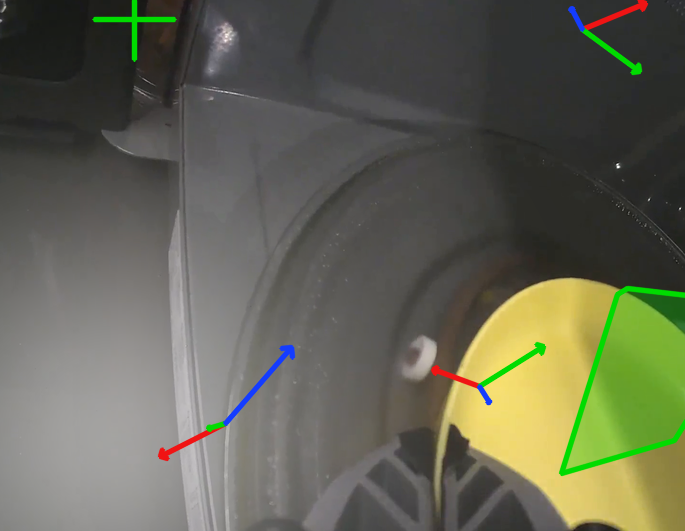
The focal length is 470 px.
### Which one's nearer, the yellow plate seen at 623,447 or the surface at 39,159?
yellow plate seen at 623,447

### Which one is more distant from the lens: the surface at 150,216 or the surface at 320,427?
surface at 150,216

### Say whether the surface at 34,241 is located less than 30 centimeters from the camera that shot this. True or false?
true

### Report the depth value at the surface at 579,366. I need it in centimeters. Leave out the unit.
17.4

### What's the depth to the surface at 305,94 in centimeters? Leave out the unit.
20.4

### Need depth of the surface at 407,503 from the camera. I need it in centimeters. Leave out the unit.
9.2

